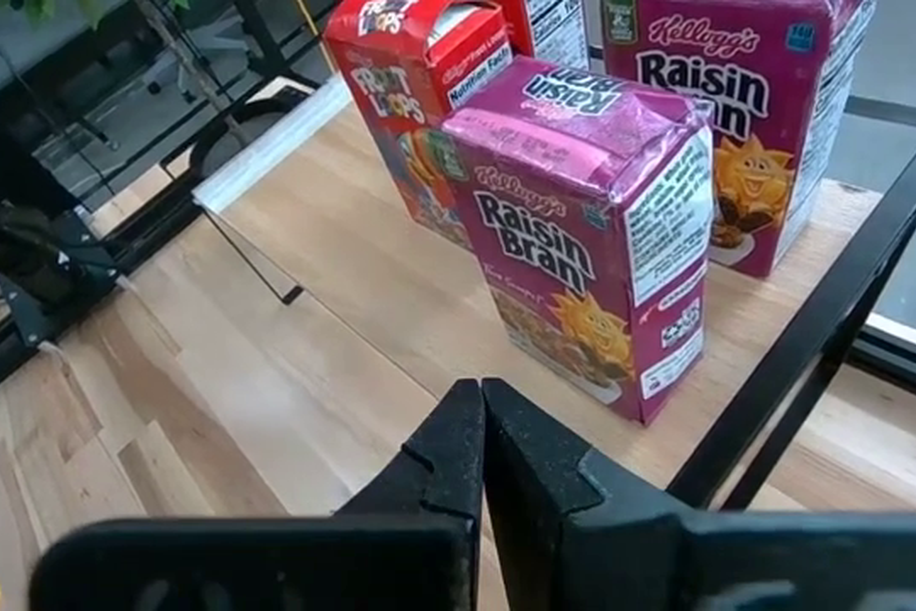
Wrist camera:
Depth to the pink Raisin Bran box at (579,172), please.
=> approx. 136 mm
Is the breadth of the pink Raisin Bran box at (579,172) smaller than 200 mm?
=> yep
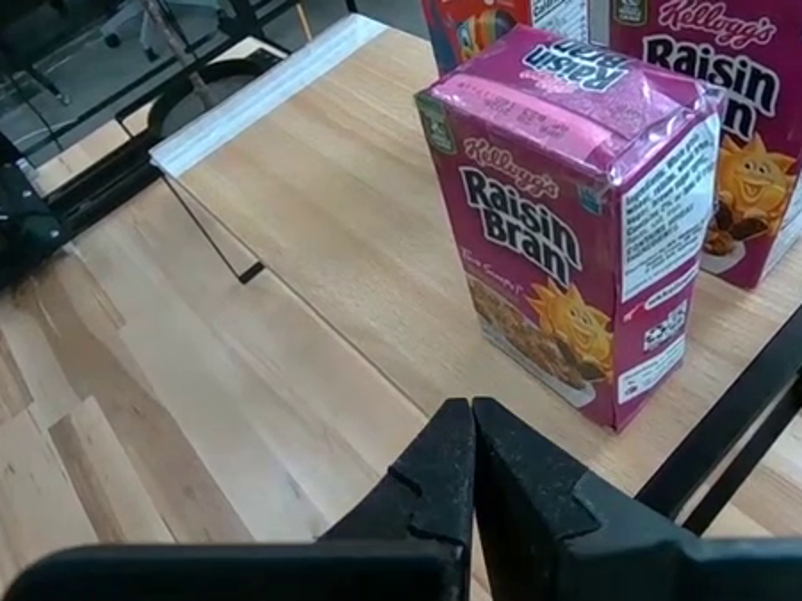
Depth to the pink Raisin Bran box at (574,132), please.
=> approx. 136 mm
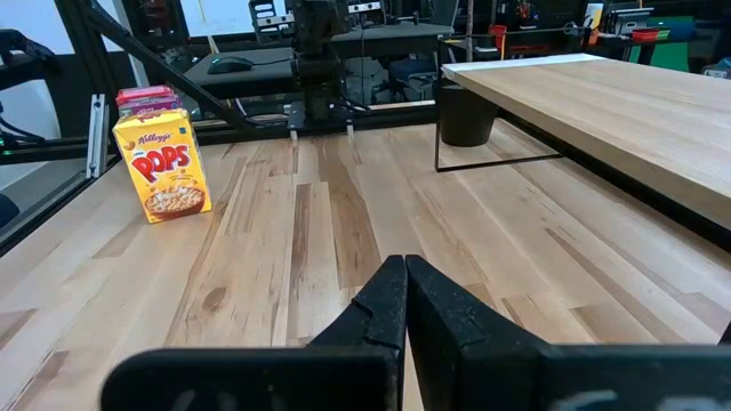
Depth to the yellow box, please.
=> approx. 409 mm
